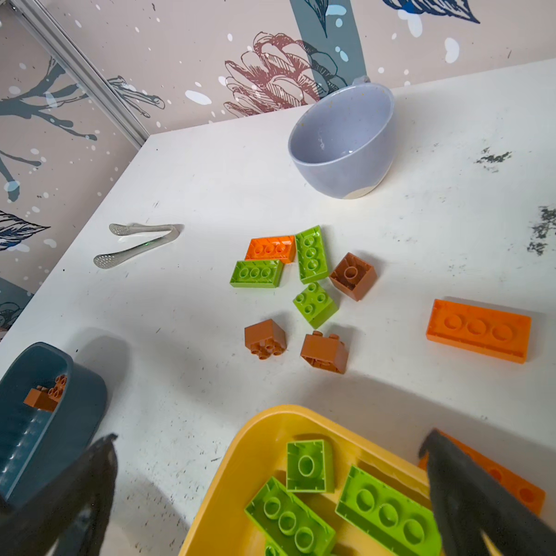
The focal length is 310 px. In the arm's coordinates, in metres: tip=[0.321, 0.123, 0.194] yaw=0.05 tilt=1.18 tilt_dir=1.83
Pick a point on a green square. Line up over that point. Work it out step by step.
Green square: pixel (309, 454)
Spot straight below the gripper: (382, 496)
Offset right in the image ≈ -0.048 m
Offset up in the image ≈ 0.026 m
Image right, in the arm's axes = (cos(yaw), sin(yaw)) = (cos(0.05), sin(0.05)) = (0.999, 0.050)
Image up, in the arm's axes = (-sin(yaw), cos(yaw)) = (-0.050, 0.999)
Move = offset right · image right + offset up · image up = -0.048 · (0.999, 0.050) + 0.026 · (-0.050, 0.999) = (-0.049, 0.024) m
New position = tip + move = (0.321, 0.123) + (-0.049, 0.024) = (0.272, 0.147) m
Length of the move = √((-0.049)² + 0.024²) = 0.055 m
Lined up before moving (within 0.02 m)? 0.055 ≥ 0.02, so no
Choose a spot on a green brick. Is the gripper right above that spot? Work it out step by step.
Green brick: pixel (395, 520)
Spot straight below the gripper: (382, 496)
Offset right in the image ≈ 0.006 m
Offset up in the image ≈ -0.012 m
Image right, in the arm's axes = (cos(yaw), sin(yaw)) = (cos(0.05), sin(0.05)) = (0.999, 0.050)
Image up, in the arm's axes = (-sin(yaw), cos(yaw)) = (-0.050, 0.999)
Move = offset right · image right + offset up · image up = 0.006 · (0.999, 0.050) + (-0.012) · (-0.050, 0.999) = (0.007, -0.012) m
New position = tip + move = (0.321, 0.123) + (0.007, -0.012) = (0.328, 0.111) m
Length of the move = √(0.007² + (-0.012)²) = 0.014 m
Lined up (within 0.02 m)? 0.014 < 0.02, so yes
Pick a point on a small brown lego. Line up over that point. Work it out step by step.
Small brown lego: pixel (325, 352)
Spot straight below the gripper: (382, 496)
Offset right in the image ≈ -0.022 m
Offset up in the image ≈ 0.095 m
Image right, in the arm's axes = (cos(yaw), sin(yaw)) = (cos(0.05), sin(0.05)) = (0.999, 0.050)
Image up, in the arm's axes = (-sin(yaw), cos(yaw)) = (-0.050, 0.999)
Move = offset right · image right + offset up · image up = -0.022 · (0.999, 0.050) + 0.095 · (-0.050, 0.999) = (-0.027, 0.094) m
New position = tip + move = (0.321, 0.123) + (-0.027, 0.094) = (0.294, 0.217) m
Length of the move = √((-0.027)² + 0.094²) = 0.098 m
Lined up before moving (within 0.02 m)? 0.098 ≥ 0.02, so no
